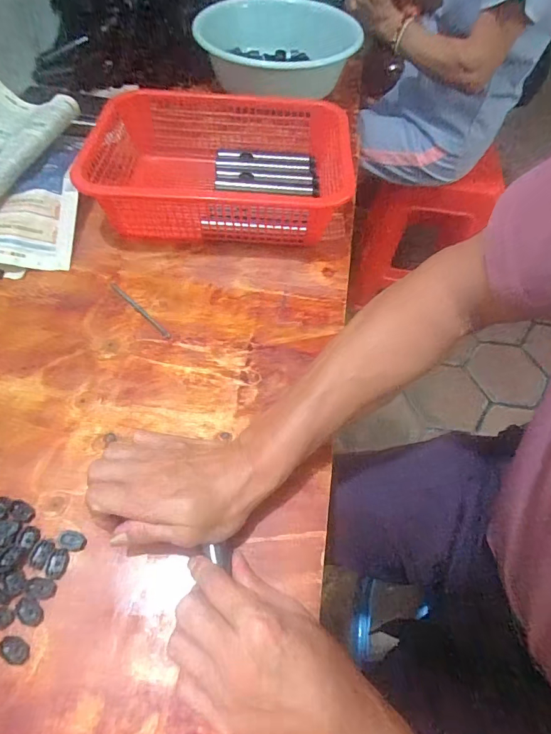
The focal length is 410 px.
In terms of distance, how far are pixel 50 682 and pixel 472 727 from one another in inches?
14.34

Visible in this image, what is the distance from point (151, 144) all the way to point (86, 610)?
607 mm

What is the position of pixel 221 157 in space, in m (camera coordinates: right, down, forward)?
(-0.082, -0.319, 0.624)

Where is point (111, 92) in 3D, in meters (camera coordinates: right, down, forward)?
(-0.308, -0.515, 0.771)

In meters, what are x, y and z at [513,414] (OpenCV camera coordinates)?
(0.653, 0.130, 1.129)

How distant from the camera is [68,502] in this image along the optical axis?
36.4 cm

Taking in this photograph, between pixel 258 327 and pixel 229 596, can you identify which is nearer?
pixel 229 596

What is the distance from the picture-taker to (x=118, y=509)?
0.31 m

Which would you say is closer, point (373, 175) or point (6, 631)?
point (6, 631)

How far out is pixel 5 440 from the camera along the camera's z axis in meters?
0.39

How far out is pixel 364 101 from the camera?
1.06m

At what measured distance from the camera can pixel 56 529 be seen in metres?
0.35

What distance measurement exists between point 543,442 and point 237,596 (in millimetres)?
229

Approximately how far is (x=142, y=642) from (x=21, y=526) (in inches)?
5.53

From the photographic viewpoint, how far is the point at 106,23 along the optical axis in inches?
29.79

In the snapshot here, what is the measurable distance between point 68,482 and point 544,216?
1.395 feet

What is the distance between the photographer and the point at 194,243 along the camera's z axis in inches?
21.29

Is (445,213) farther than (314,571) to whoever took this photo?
Yes

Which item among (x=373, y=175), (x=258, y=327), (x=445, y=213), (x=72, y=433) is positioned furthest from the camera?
(x=445, y=213)

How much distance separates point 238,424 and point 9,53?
0.75 m

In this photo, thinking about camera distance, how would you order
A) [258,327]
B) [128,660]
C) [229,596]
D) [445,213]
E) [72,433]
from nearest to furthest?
[229,596] < [128,660] < [72,433] < [258,327] < [445,213]

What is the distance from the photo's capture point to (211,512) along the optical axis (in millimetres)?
310

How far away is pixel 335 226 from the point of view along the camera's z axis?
1.924 feet
